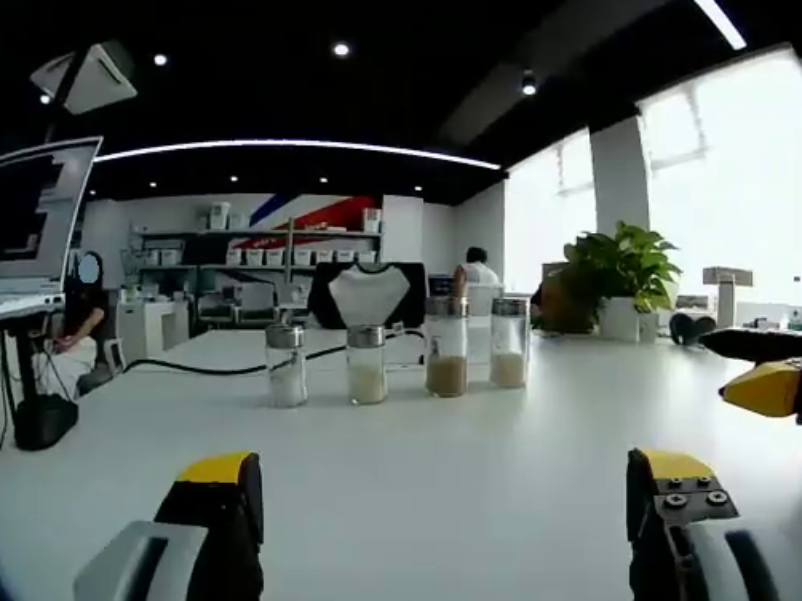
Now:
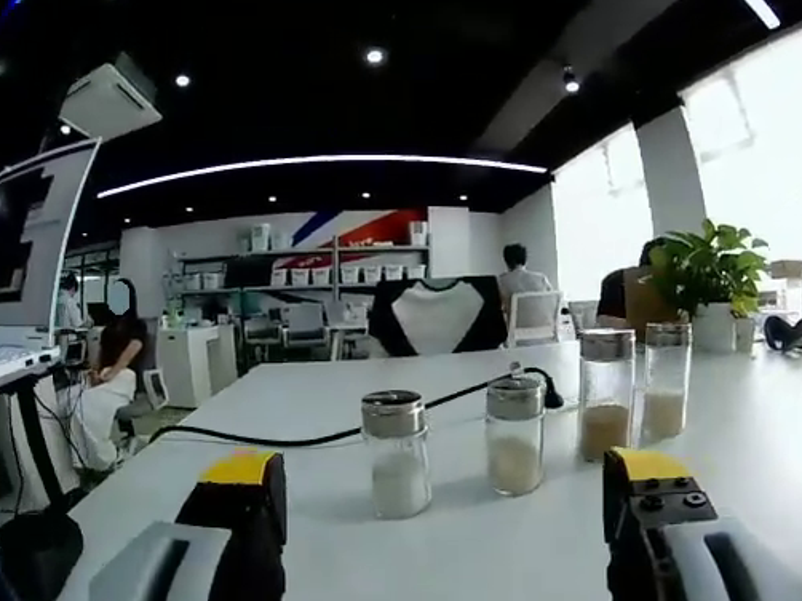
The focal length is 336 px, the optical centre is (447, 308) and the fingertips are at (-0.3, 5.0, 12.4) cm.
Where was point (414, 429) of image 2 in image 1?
[296, 344]
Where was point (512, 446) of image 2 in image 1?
[362, 367]
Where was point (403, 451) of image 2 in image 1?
[288, 359]
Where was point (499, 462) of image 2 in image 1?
[356, 381]
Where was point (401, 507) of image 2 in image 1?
[287, 399]
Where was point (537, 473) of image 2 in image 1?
[382, 390]
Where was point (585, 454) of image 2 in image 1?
[430, 389]
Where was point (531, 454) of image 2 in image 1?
[377, 376]
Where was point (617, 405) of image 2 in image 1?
[454, 353]
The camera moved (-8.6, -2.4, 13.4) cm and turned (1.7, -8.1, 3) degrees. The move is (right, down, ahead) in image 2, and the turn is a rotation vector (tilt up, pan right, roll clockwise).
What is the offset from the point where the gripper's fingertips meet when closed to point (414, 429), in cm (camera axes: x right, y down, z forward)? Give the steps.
Match in image 1: (296, 344)
Lens distortion: small
Corrected for the turn = (296, 344) rotated by (-1.7, 8.1, -3) degrees = (352, 358)
Parallax in y = 358 - 429 = -71 px
Pixels from centre = 358 - 308 = 50 px
Depth = (focal length * move down - pixels from centre * move ahead) / parallax = (336 * (-2.4) - 50 * 13.4) / (-71) = (-806.4 - 670) / (-71) = -1476.4 / (-71) = 20.8 cm
Right of the camera ≈ -2.1 cm
Down from the camera ≈ 7.8 cm
Offset = (right, down, depth) - fingertips = (-2.1, 7.8, 20.8) - (-0.3, 5.0, 12.4) = (-1.8, 2.8, 8.4) cm
Between the fingers? no
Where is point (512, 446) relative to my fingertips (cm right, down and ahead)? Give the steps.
Match in image 1: (362, 367)
Lens distortion: too large to triangulate
Estimated depth ≈ 23.0 cm
Right of the camera ≈ 4.8 cm
Down from the camera ≈ 10.2 cm
Offset = (right, down, depth) - fingertips = (4.8, 10.2, 23.0) - (-0.3, 5.0, 12.4) = (5.1, 5.2, 10.6) cm
Between the fingers? no
